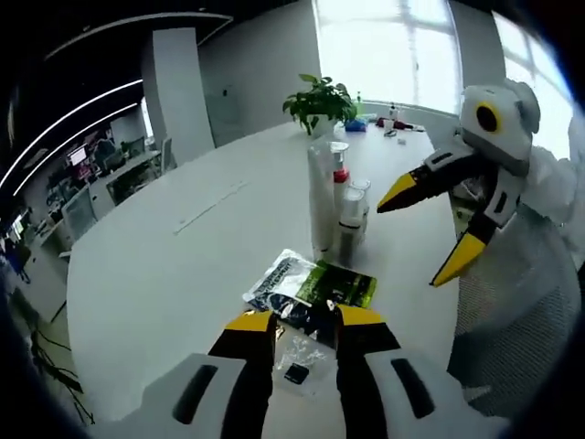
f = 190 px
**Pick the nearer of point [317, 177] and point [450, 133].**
Point [317, 177]

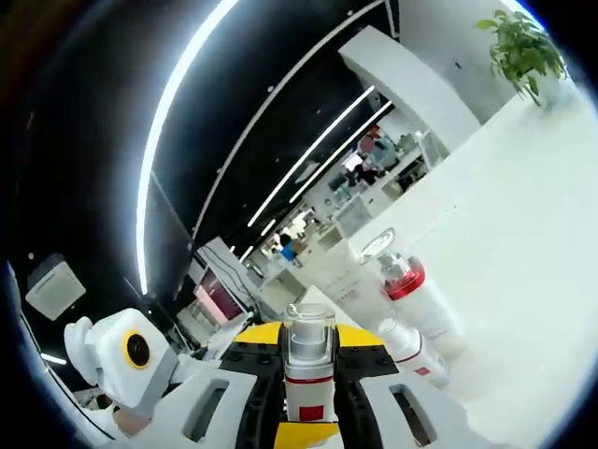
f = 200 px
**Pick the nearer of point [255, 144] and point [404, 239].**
Point [404, 239]

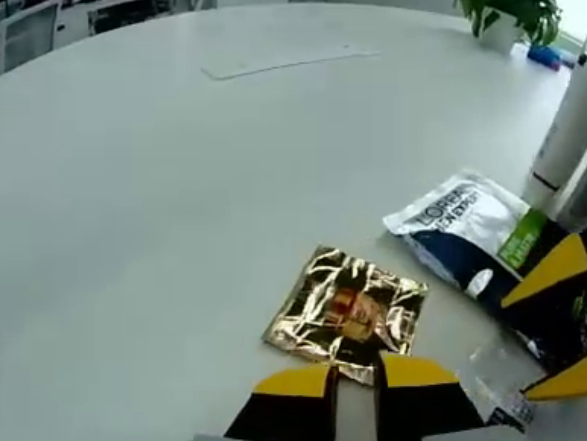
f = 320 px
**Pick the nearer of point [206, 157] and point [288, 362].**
Point [288, 362]

